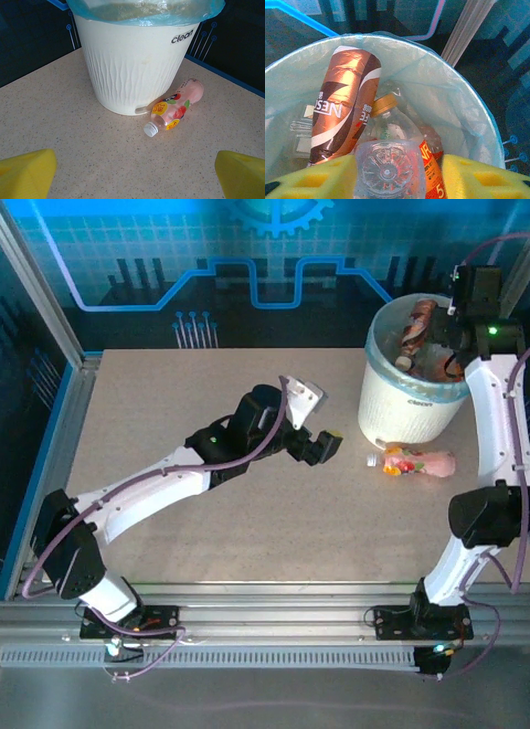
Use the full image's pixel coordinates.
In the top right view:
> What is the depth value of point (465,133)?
Approximately 20.0 centimeters
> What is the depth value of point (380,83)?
Approximately 26.7 centimeters
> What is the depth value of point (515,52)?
Approximately 32.3 centimeters
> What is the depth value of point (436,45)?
Approximately 48.3 centimeters
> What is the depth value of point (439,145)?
Approximately 25.4 centimeters
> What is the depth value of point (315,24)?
Approximately 34.3 centimeters
